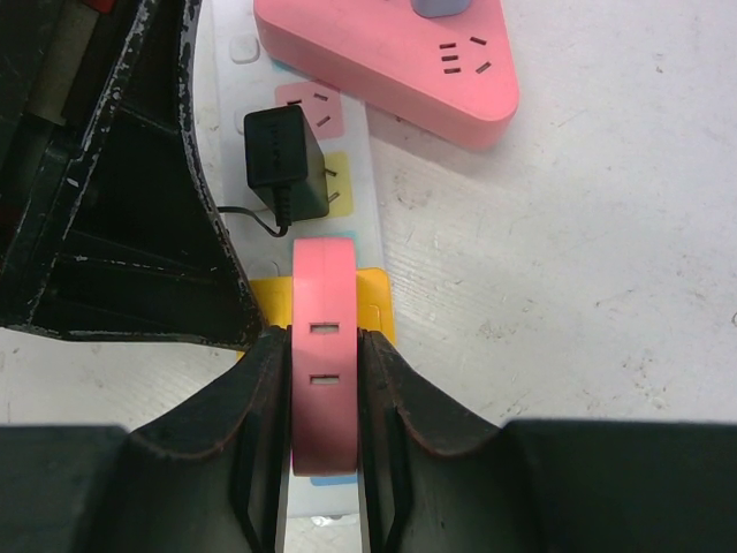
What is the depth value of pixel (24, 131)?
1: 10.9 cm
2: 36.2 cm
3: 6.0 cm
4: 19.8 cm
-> 1
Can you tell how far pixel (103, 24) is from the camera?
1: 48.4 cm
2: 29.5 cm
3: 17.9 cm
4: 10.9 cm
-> 4
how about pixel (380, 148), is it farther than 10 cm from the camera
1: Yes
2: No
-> 1
